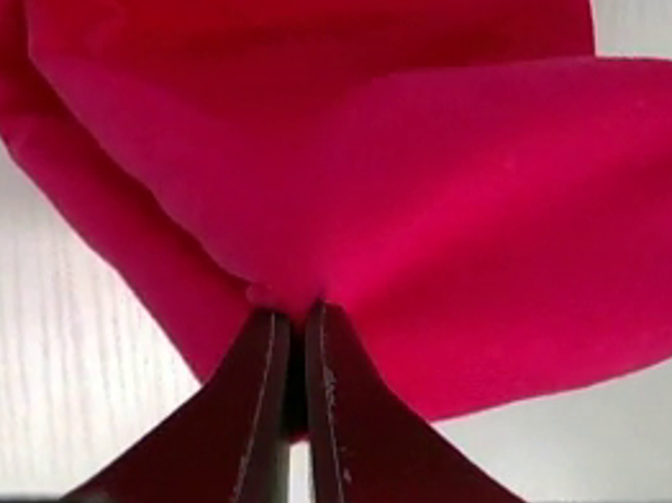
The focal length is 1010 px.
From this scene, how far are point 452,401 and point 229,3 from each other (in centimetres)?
15.5

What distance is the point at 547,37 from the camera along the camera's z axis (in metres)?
0.332

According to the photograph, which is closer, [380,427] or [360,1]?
[380,427]

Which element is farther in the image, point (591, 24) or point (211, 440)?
point (591, 24)

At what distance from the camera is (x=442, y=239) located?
169mm

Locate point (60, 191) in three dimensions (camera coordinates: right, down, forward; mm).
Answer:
(-79, -17, 276)

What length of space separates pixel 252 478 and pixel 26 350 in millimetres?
244

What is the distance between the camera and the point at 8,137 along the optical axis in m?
0.284

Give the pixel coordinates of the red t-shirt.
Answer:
(332, 65)

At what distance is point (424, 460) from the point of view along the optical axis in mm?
89

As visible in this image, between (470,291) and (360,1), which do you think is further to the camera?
(360,1)

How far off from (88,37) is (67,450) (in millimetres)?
136

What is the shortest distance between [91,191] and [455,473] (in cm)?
20.1

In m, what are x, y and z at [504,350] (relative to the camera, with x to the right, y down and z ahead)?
(0.030, 0.019, 0.190)

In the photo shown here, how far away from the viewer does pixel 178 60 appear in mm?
282

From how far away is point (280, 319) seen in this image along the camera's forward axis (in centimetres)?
13.7

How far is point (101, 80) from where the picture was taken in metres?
0.264

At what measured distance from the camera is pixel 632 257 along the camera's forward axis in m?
0.203
